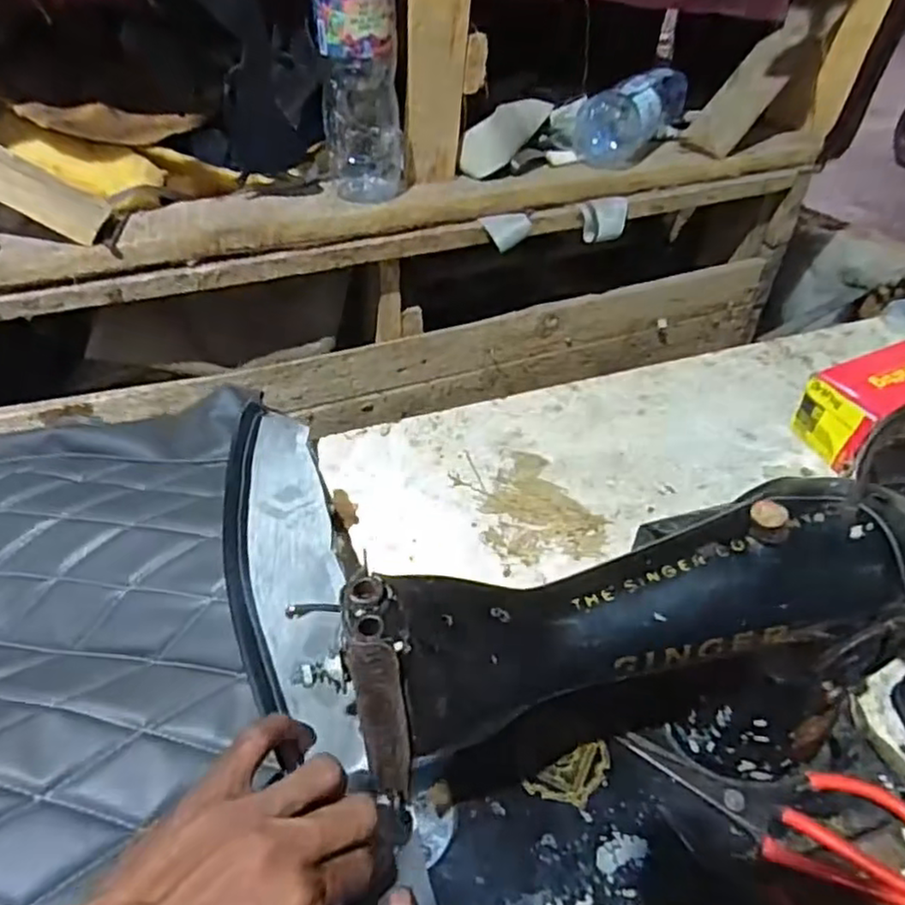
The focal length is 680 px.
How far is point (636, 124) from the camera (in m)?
0.71
